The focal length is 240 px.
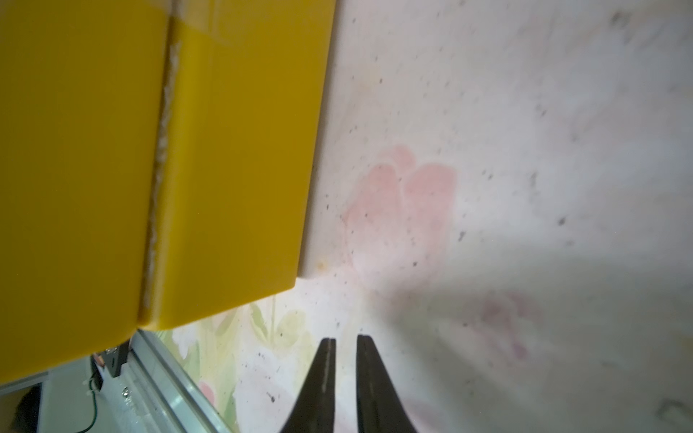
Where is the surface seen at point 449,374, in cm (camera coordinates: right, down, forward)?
(4.4, 6.2, 9.9)

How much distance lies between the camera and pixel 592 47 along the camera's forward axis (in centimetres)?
8.0

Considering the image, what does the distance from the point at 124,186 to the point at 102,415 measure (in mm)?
427

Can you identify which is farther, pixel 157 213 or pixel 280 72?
pixel 280 72

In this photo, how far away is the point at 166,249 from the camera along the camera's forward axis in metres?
0.080

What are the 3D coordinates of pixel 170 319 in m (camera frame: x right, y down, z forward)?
(-0.059, 0.034, 0.083)

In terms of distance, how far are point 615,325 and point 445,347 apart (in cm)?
5.3

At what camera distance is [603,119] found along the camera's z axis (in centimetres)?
7.8

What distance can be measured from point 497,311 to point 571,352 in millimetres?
22

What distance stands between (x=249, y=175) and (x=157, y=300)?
52 millimetres

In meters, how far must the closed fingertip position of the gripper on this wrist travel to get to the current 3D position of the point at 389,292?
0.033

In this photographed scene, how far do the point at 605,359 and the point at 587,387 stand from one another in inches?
0.40

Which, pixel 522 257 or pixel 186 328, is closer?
pixel 522 257

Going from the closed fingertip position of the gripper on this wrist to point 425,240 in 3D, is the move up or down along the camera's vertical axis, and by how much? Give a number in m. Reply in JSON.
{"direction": "up", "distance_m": 0.039}

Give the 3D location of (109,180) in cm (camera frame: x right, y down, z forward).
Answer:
(-6.6, -0.8, 6.9)

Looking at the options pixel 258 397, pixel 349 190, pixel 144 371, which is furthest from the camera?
pixel 144 371

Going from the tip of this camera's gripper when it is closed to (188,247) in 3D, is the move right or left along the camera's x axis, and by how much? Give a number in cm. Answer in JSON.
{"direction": "left", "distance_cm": 5.5}

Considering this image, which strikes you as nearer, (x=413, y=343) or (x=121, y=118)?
(x=121, y=118)

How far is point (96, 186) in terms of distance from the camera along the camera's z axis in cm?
6.6

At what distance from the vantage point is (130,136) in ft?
0.234

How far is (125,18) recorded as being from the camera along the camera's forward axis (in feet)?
0.218

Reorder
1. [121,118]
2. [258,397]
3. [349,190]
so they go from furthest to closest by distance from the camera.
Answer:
[258,397] → [349,190] → [121,118]

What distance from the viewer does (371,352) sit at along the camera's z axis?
0.083m

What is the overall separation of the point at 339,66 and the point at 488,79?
77 millimetres

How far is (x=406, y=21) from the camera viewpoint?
11.6 centimetres

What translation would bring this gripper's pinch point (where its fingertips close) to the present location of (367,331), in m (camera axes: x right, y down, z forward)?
(0.011, 0.004, 0.025)

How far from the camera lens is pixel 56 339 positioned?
6.4 centimetres
